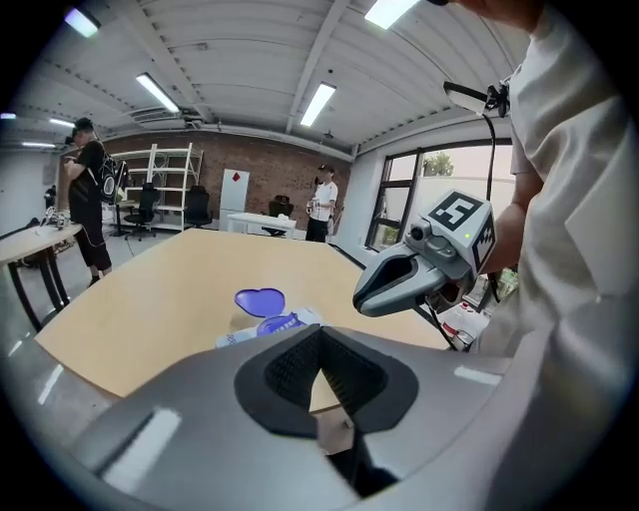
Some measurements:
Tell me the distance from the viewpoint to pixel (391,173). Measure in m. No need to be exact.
Depth: 3.08 m.
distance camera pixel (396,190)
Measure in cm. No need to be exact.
Maybe 292 cm.
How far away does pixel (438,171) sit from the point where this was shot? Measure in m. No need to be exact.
About 2.00 m.
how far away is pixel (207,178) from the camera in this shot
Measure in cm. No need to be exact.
It's about 309 cm away.
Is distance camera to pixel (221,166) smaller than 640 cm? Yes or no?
yes
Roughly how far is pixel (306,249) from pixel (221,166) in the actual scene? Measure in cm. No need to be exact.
About 388 cm apart.
